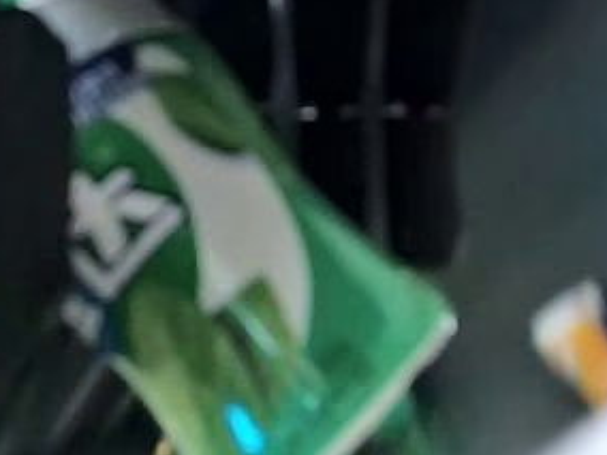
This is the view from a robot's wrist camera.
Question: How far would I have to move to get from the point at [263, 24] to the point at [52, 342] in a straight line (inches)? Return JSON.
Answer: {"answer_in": 2.4}

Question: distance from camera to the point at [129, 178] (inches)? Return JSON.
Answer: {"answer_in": 3.5}

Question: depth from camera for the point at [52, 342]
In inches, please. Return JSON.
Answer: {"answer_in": 3.6}

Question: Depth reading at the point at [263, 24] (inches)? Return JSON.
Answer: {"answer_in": 4.4}

